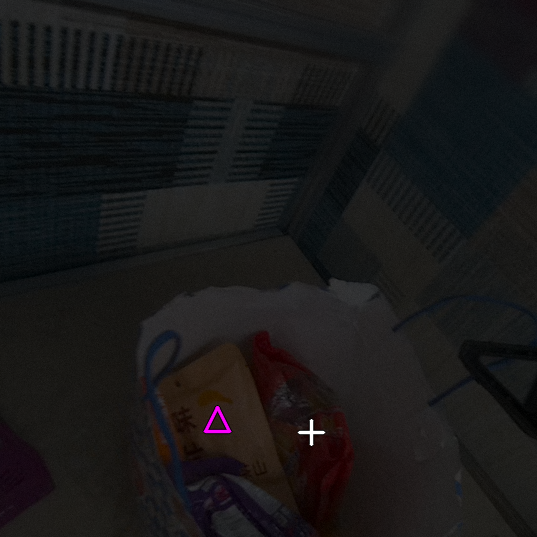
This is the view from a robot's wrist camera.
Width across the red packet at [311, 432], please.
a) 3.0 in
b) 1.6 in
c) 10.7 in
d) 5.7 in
a
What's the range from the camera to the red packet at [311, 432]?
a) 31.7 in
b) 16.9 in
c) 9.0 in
b
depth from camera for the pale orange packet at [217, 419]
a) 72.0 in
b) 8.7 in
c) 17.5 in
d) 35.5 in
c
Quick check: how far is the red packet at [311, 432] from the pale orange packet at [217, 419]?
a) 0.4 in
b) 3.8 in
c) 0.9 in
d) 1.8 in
b
